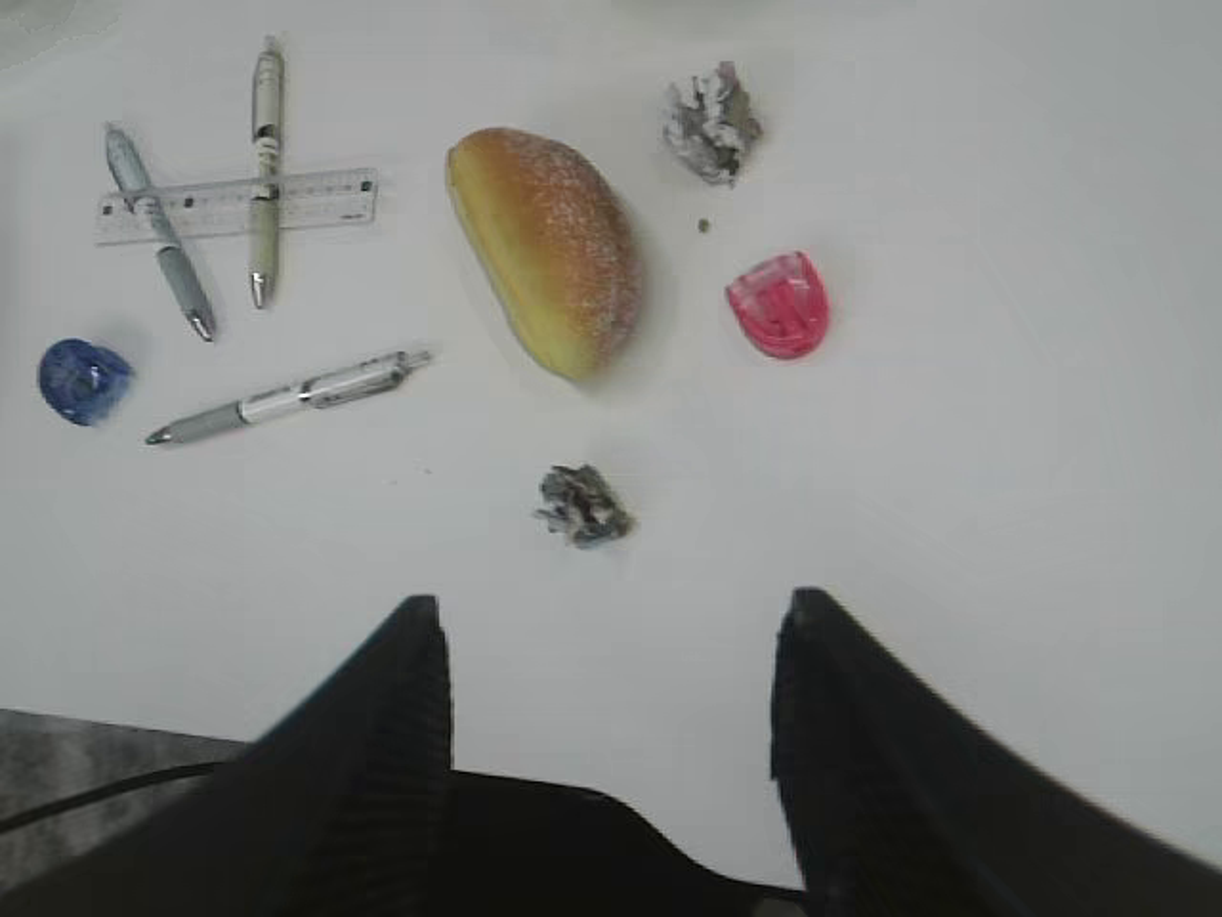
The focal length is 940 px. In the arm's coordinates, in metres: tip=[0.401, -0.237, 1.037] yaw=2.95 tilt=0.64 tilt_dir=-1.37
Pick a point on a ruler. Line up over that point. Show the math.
Ruler: pixel (319, 199)
Where the gripper would land: (775, 585)
Offset right in the picture ≈ -0.214 m
Offset up in the picture ≈ 0.186 m
Picture right, in the arm's axes = (cos(yaw), sin(yaw)) = (cos(2.95), sin(2.95)) = (-0.982, 0.190)
Picture up, in the arm's axes = (-sin(yaw), cos(yaw)) = (-0.190, -0.982)
Move = offset right × picture right + offset up × picture up = -0.214 × (-0.982, 0.190) + 0.186 × (-0.190, -0.982) = (0.175, -0.223) m
Target = tip + move = (0.401, -0.237) + (0.175, -0.223) = (0.576, -0.460) m
Distance to move = √(0.175² + (-0.223)²) = 0.283 m
Lined up before the move (within 0.02 m)? 0.283 ≥ 0.02, so no
